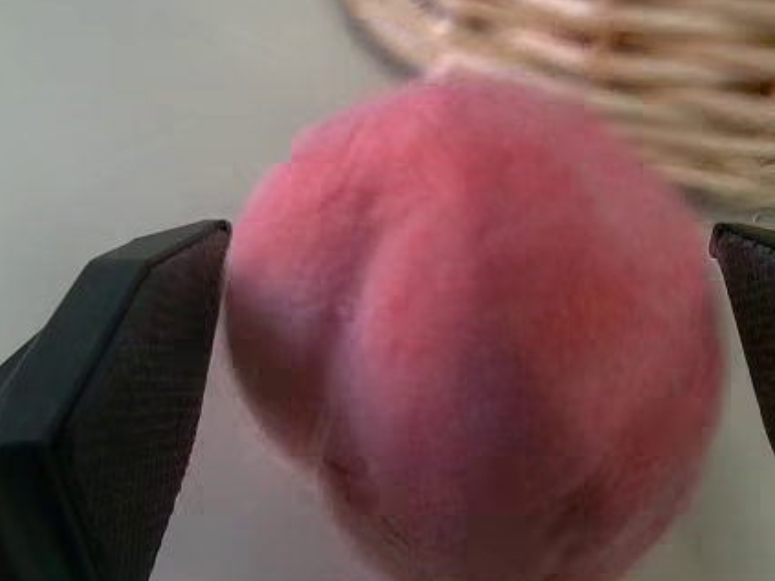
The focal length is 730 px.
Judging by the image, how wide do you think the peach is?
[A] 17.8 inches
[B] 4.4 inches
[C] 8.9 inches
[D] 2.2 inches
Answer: D
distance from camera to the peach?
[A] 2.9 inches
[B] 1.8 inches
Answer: A
